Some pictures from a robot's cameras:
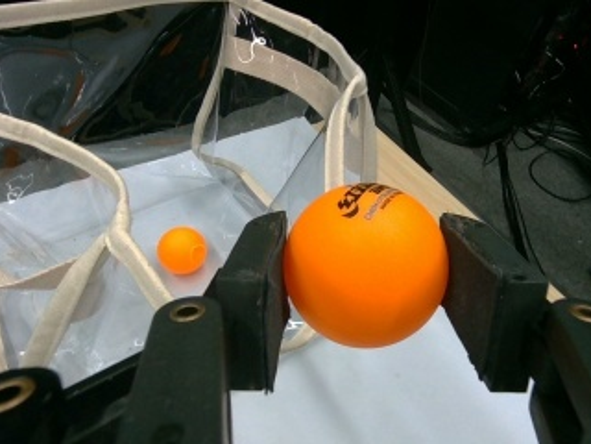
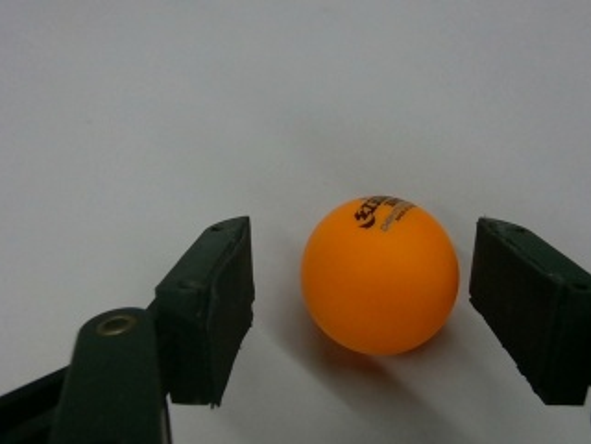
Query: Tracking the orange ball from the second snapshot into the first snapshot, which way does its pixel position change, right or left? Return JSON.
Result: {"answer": "left"}
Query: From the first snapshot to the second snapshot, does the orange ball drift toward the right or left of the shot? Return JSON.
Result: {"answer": "right"}
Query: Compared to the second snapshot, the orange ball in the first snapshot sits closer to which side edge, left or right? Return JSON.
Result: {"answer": "left"}
